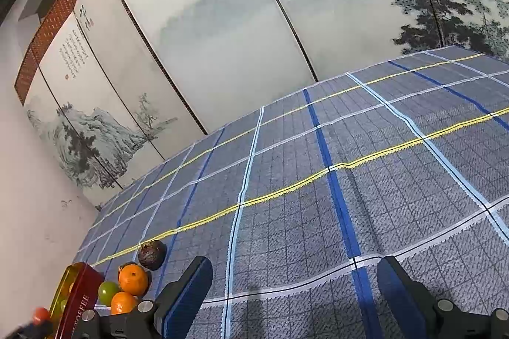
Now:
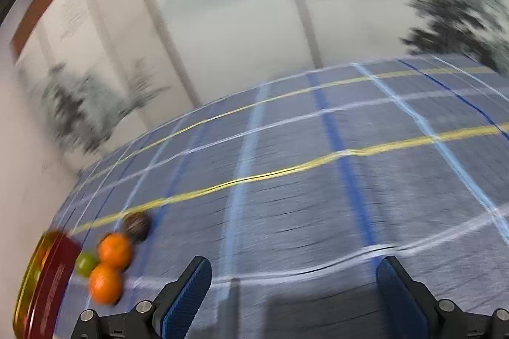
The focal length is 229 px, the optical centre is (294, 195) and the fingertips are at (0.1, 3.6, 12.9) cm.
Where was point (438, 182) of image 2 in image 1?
[428, 183]
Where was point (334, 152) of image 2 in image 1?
[324, 167]
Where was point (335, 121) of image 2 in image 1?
[326, 136]
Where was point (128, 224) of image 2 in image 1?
[144, 253]
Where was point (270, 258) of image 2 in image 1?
[267, 275]
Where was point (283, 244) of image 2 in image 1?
[278, 261]
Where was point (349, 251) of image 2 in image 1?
[337, 263]
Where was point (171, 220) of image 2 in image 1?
[182, 248]
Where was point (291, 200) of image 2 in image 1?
[286, 219]
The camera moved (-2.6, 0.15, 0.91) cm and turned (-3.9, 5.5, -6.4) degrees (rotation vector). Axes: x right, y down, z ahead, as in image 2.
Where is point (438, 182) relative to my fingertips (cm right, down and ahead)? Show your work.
Same point in image 1: (428, 183)
Lens distortion: too large to triangulate
Estimated depth ≈ 16.2 cm
Right of the camera ≈ 11.9 cm
Down from the camera ≈ -1.2 cm
From the fingertips = (right, down, depth) − fingertips = (11.9, -1.2, 16.2) − (0.1, 3.6, 12.9) = (11.8, -4.8, 3.3) cm
Would closing now pinch that exact spot? no
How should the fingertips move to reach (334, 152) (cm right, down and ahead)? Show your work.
Same point in image 1: (324, 167)
Lens distortion: small
Corrected for the turn = (324, 167) rotated by (3.9, -5.5, 6.4) degrees = (306, 154)
Disparity in x = 306 − 334 = -28 px
Pixels from centre = 306 − 294 = 12 px
Depth = (focal length × move right − pixels from centre × move ahead) / disparity = (229 × (-2.6) − 12 × 0.91) / (-28) = (-595.4 − 10.92) / (-28) = -606.32 / (-28) = 21.7 cm
Right of the camera = (x − centre x) × depth / focal length = (334 − 294) × 21.7 / 229 = 3.8 cm
Down from the camera = (y − centre y) × depth / focal length = (152 − 195) × 21.7 / 229 = -4.1 cm
From the fingertips = (right, down, depth) − fingertips = (3.8, -4.1, 21.7) − (0.1, 3.6, 12.9) = (3.7, -7.7, 8.8) cm
Would closing now pinch that exact spot? no
